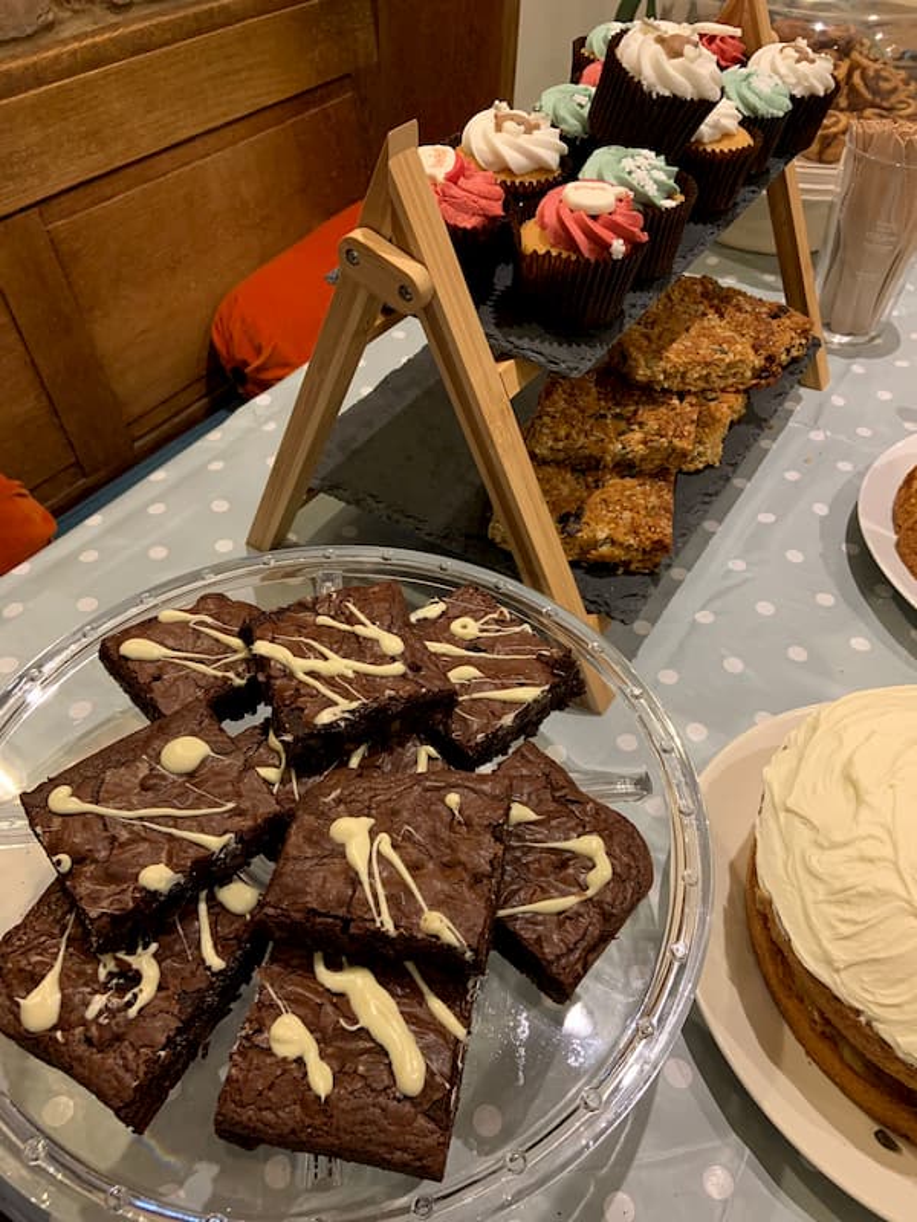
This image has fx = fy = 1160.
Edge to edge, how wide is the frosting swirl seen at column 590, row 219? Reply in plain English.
About 5.3 cm across.

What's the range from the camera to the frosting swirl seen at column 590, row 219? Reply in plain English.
Around 57.6 cm.

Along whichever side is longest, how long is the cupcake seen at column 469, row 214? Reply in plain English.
Around 7.8 cm long.

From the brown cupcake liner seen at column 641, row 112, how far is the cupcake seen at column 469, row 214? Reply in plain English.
approx 13.2 cm

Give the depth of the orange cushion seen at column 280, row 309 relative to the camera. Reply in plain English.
That's 105.5 cm.

